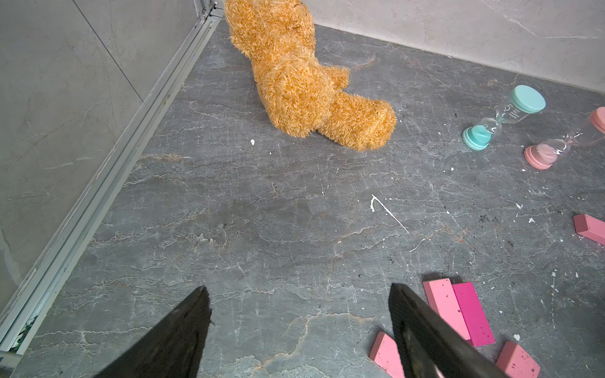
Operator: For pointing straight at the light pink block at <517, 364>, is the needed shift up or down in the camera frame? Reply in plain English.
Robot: Pointing the TCP at the light pink block at <517, 364> means moving it in the image down.
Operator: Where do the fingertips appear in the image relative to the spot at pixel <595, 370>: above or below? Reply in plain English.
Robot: The fingertips appear above the spot at pixel <595, 370> in the image.
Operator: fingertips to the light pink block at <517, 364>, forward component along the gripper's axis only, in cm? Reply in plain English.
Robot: The approach-axis offset between the TCP and the light pink block at <517, 364> is 5.9 centimetres.
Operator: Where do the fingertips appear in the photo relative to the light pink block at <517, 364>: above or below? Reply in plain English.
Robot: The fingertips appear above the light pink block at <517, 364> in the photo.
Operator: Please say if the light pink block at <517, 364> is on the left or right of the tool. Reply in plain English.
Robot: Aligning the TCP with the light pink block at <517, 364> requires a shift to the right.
